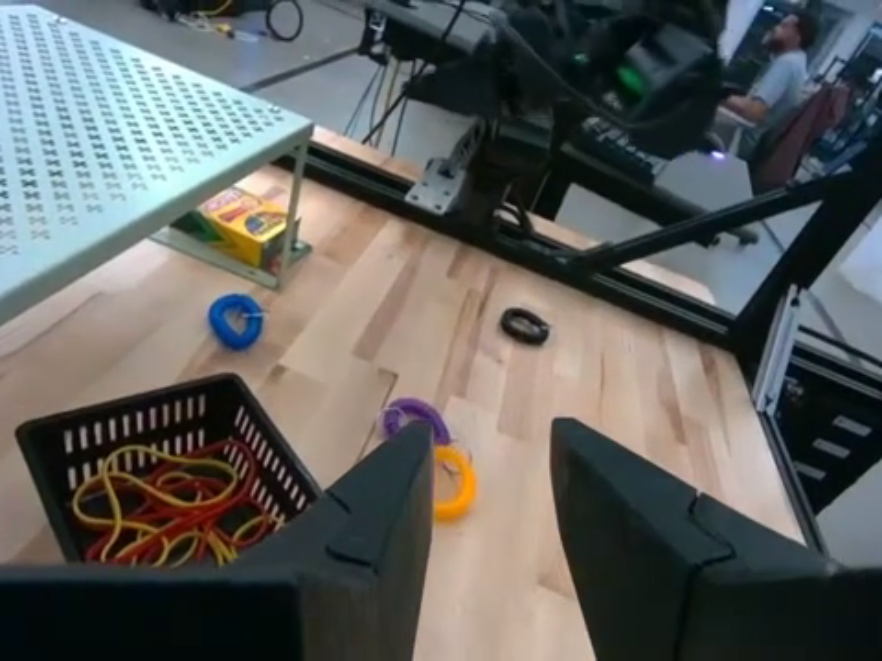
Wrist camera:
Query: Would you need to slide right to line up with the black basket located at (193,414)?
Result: No.
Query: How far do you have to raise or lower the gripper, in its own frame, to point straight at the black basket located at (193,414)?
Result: Down 10.5 cm.
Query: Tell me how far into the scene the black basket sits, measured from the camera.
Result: 34.4 cm.
